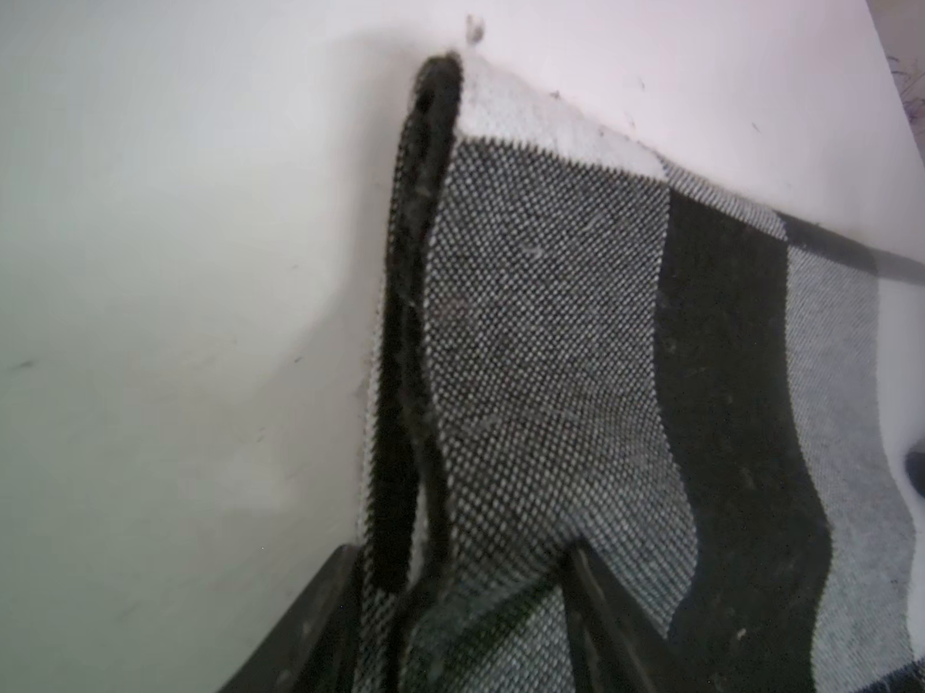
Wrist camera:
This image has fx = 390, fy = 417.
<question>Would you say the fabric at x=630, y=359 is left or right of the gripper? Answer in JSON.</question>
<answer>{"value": "right"}</answer>
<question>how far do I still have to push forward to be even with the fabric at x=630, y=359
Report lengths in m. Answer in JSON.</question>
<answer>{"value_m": 0.04}</answer>
